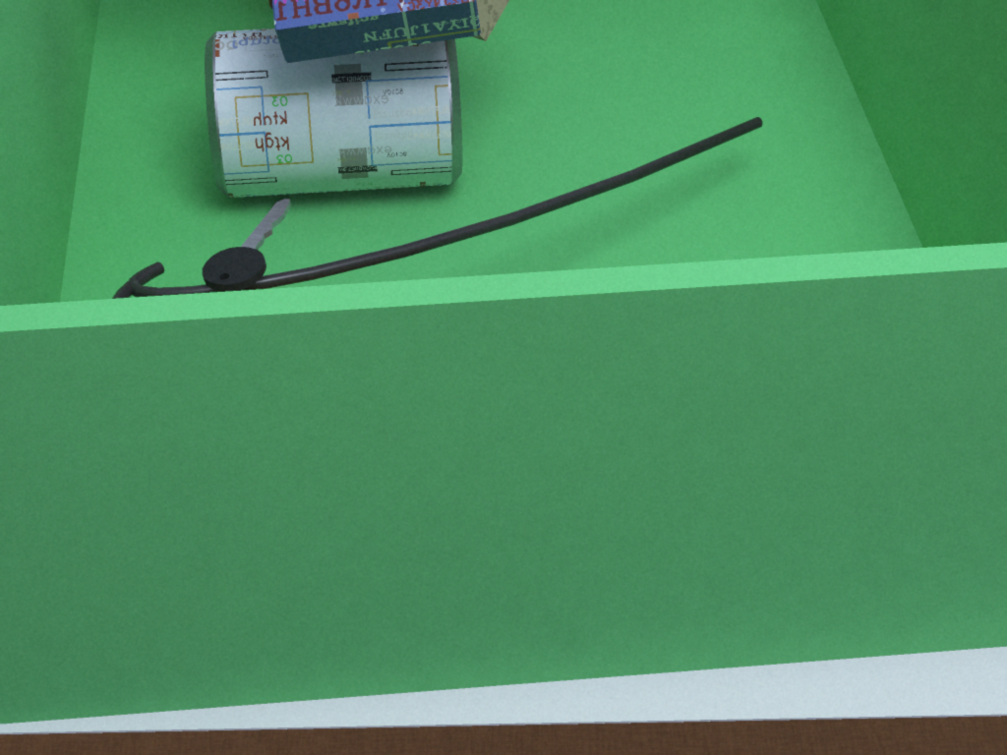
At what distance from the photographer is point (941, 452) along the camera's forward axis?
1.970 ft

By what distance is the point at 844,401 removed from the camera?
1.909 feet

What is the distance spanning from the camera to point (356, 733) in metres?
1.458

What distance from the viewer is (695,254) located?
2.737 feet

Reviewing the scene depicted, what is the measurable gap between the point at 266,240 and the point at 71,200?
0.095m

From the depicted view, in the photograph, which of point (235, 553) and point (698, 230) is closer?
point (235, 553)

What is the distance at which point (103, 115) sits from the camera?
3.024 feet

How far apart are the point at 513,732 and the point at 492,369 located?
93.9 centimetres

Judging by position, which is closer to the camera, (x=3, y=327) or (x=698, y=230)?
(x=3, y=327)

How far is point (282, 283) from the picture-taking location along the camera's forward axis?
2.389 feet

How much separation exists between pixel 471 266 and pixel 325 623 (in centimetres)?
24.5

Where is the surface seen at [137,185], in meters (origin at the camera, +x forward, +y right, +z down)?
(0.877, -0.169, -0.089)

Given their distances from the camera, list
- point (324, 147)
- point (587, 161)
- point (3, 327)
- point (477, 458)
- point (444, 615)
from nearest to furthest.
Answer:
point (3, 327), point (477, 458), point (444, 615), point (324, 147), point (587, 161)

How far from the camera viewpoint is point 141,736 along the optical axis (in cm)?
145.7

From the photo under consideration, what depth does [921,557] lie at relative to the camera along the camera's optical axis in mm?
632

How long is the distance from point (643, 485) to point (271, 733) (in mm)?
921

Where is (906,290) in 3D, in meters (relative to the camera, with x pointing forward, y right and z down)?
(0.555, 0.118, -0.025)

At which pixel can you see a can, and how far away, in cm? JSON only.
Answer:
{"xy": [330, 117], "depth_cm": 82.1}
